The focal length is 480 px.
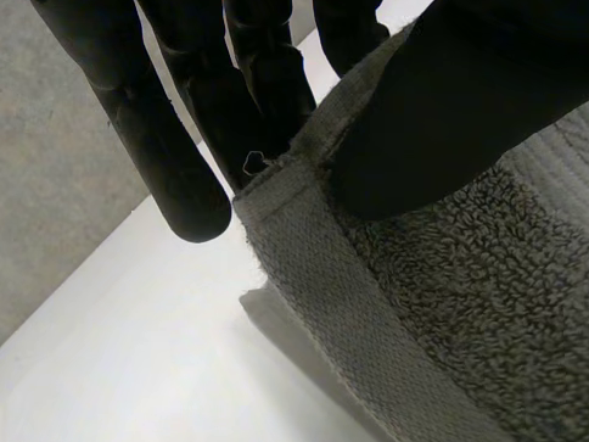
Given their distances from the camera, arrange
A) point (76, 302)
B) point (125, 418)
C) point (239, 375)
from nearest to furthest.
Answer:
1. point (239, 375)
2. point (125, 418)
3. point (76, 302)

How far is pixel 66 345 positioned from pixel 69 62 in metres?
0.332

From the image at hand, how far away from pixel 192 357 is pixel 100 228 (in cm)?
34.9

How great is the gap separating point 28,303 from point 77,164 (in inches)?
7.43

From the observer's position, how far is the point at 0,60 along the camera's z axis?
1.849 ft

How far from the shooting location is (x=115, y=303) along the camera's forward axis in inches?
20.11

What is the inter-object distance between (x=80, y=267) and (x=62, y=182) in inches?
4.41

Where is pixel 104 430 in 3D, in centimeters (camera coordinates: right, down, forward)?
(-14.7, 16.2, 37.4)

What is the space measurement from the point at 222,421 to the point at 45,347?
0.328 m

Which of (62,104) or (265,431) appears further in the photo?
(62,104)

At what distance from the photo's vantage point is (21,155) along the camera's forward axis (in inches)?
23.33

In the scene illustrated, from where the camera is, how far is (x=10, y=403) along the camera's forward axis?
19.52 inches

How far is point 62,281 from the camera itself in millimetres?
640

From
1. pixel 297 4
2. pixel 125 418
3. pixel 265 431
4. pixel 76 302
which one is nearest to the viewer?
pixel 265 431

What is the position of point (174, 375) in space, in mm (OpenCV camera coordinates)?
(-90, 117, 365)

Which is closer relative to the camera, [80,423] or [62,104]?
[80,423]

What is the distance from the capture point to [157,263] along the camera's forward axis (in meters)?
0.516

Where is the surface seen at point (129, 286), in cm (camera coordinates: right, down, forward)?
(-17.5, 7.0, 51.9)

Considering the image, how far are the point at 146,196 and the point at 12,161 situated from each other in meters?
0.158

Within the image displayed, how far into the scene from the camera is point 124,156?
64.5 cm

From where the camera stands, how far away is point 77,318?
538mm

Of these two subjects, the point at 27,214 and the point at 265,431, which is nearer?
the point at 265,431

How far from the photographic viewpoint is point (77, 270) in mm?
636
